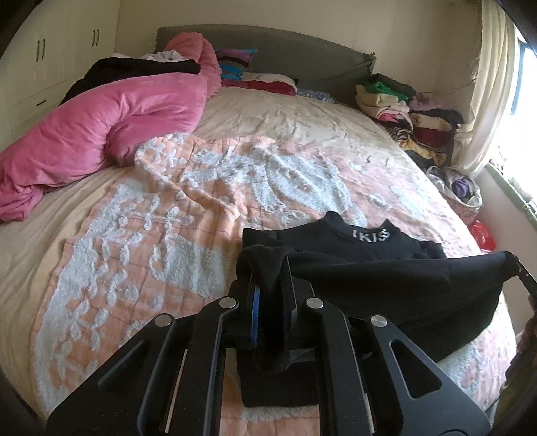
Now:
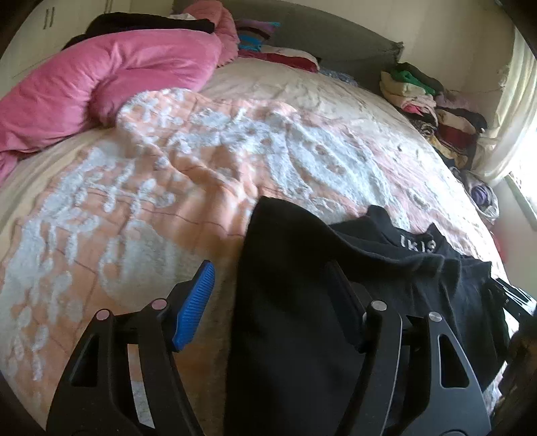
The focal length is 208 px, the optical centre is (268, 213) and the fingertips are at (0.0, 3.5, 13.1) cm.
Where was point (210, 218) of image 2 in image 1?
[219, 229]
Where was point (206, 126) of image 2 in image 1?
[205, 164]
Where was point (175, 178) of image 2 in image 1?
[192, 205]
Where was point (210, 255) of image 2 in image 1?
[222, 250]
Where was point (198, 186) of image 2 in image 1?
[208, 210]
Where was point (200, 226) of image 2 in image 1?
[213, 234]
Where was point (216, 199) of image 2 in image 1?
[221, 217]
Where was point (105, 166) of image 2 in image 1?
[135, 199]
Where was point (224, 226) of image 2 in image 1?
[228, 233]
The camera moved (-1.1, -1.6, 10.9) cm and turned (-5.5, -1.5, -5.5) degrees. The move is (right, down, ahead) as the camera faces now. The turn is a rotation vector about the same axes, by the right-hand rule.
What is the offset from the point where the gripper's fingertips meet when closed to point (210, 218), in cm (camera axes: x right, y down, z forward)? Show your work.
Match in image 1: (219, 229)
Lens distortion: small
Without the rotation = (219, 229) rotated by (5.5, 1.5, 5.5) degrees = (224, 205)
Shift in x = 224 - 210 = 14 px
Pixels from centre = 224 - 268 = -44 px
Depth = (focal length × move right - pixels from centre × move ahead) / shift = (208 × (-1.1) - (-44) × 10.9) / 14 = (-228.8 - (-479.6)) / 14 = 250.8 / 14 = 17.9 cm
Right of the camera = (x - centre x) × depth / focal length = (210 - 268) × 17.9 / 208 = -5.0 cm
Down from the camera = (y - centre y) × depth / focal length = (218 - 213) × 17.9 / 208 = 0.4 cm
Offset = (right, down, depth) - fingertips = (-5.0, 0.4, 17.9) - (0.0, 3.5, 13.1) = (-5.0, -3.1, 4.8) cm
Between the fingers? no
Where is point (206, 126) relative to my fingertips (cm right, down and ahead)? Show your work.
Match in image 1: (205, 164)
Lens distortion: too large to triangulate
Estimated depth ≈ 30.2 cm
Right of the camera ≈ -9.9 cm
Down from the camera ≈ -14.0 cm
Offset = (right, down, depth) - fingertips = (-9.9, -14.0, 30.2) - (0.0, 3.5, 13.1) = (-9.9, -17.5, 17.1) cm
Between the fingers? no
